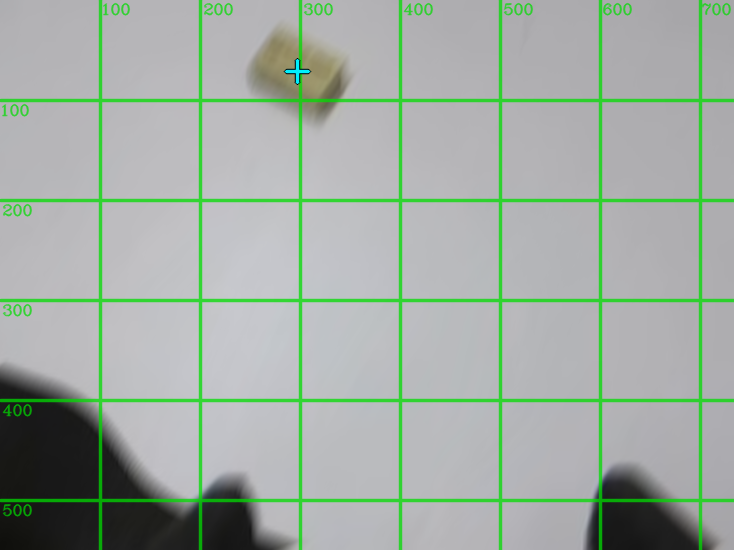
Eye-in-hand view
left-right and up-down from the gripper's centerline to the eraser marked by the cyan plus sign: 4.6 centimetres left; 2.9 centimetres up
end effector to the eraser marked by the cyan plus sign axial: 26.7 centimetres
